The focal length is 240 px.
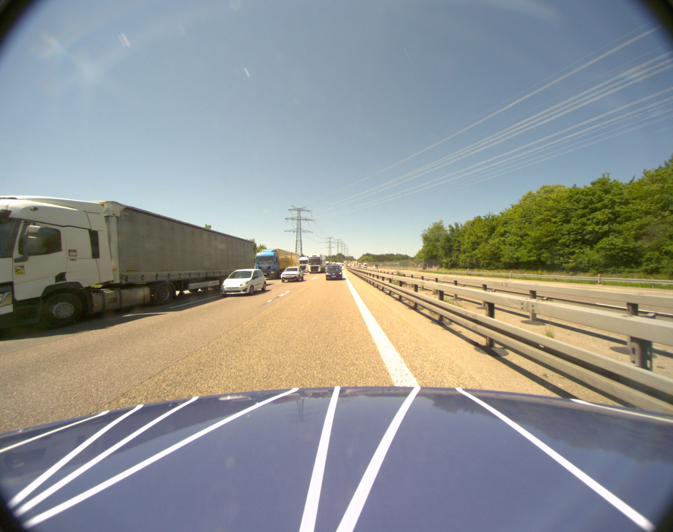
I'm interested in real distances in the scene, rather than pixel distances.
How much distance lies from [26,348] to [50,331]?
4.58ft

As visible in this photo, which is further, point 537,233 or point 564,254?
point 537,233

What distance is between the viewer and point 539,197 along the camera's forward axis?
48993 mm

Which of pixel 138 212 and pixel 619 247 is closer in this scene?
pixel 138 212

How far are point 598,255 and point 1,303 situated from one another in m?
45.3

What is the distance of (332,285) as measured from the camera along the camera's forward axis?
18.8 m

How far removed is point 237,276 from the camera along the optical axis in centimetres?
1474

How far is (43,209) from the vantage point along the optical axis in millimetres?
6535

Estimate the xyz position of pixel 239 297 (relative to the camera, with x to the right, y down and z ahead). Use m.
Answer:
(-5.61, 1.64, 13.49)

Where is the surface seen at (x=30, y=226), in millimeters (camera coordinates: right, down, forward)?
(-7837, -1061, 6019)

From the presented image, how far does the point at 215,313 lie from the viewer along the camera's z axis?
28.6 ft

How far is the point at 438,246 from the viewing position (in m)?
64.7

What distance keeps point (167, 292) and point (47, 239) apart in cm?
430

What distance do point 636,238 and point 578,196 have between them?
751 centimetres

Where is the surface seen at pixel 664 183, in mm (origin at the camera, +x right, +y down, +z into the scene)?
(34908, -9133, 25256)

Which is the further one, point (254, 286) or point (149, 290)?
point (254, 286)

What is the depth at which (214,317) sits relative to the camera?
8.12m

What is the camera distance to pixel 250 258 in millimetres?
20817

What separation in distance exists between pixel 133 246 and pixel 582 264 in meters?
43.6

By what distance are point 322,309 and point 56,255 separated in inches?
314

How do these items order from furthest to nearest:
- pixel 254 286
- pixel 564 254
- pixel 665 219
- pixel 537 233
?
pixel 537 233 > pixel 564 254 > pixel 665 219 > pixel 254 286

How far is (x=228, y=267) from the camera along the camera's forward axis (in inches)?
653

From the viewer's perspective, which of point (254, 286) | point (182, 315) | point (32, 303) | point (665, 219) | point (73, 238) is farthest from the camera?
point (665, 219)
